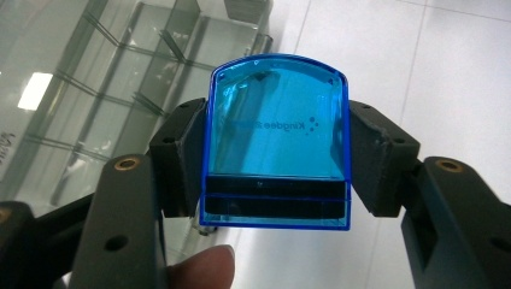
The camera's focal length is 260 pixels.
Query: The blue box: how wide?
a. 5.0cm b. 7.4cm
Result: a
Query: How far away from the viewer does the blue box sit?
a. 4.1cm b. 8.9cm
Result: b
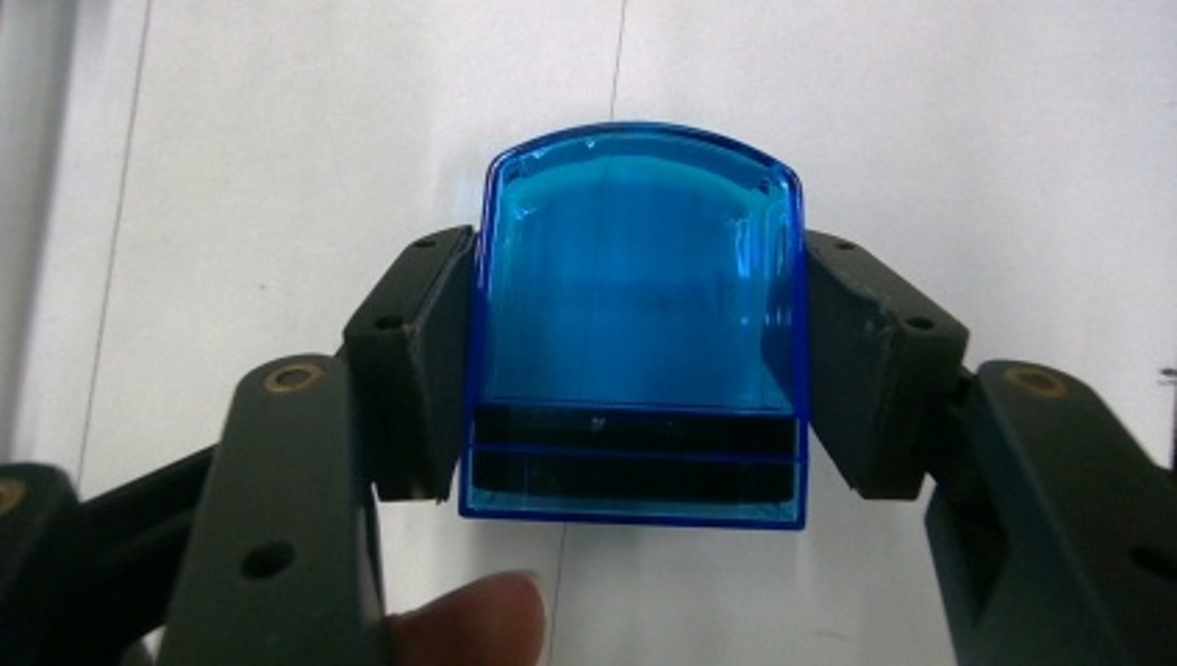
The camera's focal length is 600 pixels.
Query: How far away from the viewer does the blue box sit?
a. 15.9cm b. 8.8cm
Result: b
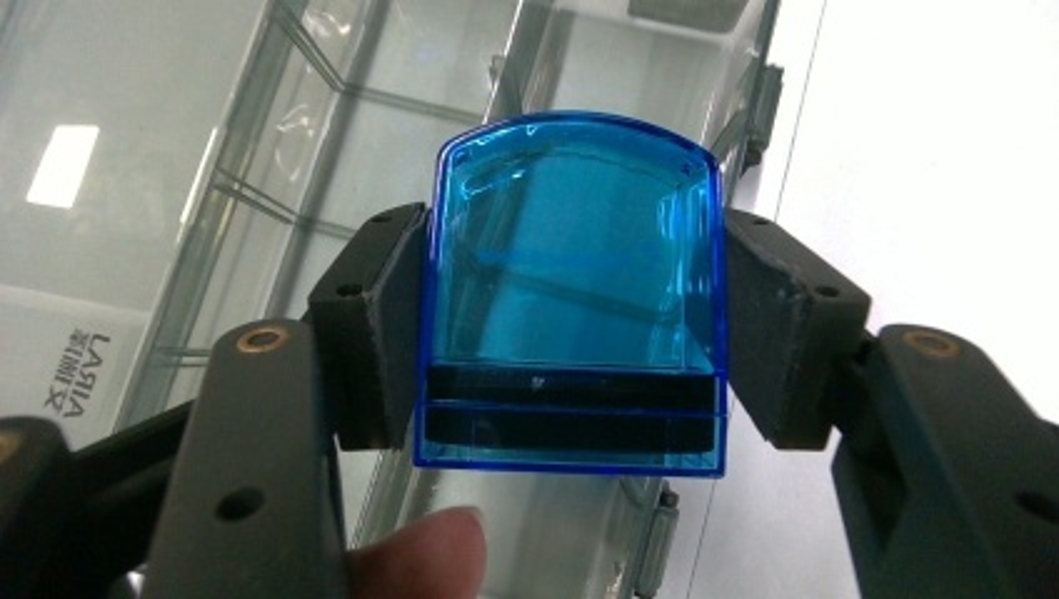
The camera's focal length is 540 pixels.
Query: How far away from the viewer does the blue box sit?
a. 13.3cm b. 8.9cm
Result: b
